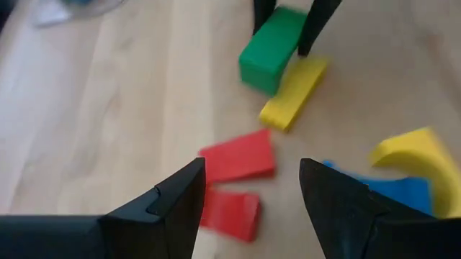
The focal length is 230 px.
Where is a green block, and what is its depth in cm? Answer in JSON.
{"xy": [266, 54], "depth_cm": 16.1}
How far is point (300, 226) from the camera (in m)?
0.158
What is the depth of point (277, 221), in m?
0.161
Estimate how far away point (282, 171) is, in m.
0.175
